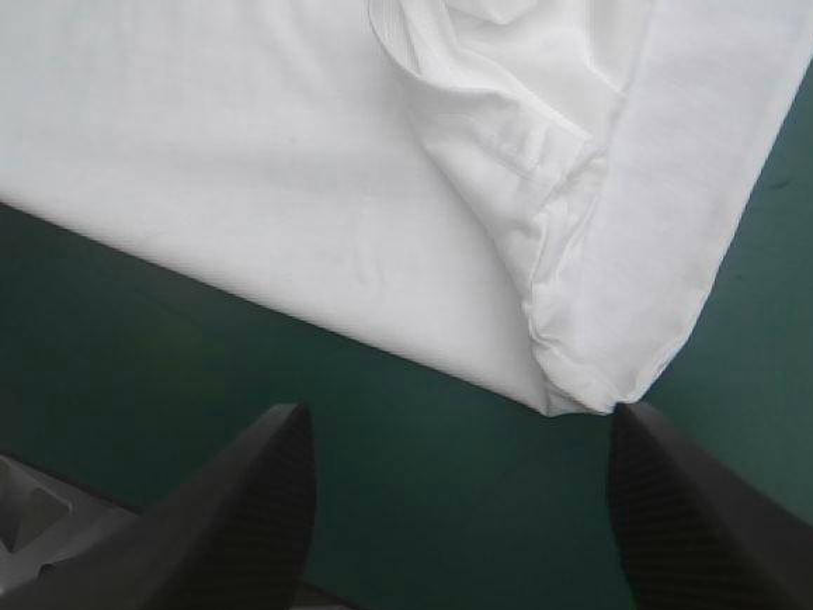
Left or right: where is the cloth @ x=204, y=120 relative to the jaws? Left
Given the wrist camera frame, should the end effector be moved up or down to point directly at the cloth @ x=204, y=120? Up
Looking down the gripper's axis, how far ahead of the tips is the cloth @ x=204, y=120 in cm? Around 21.1 cm
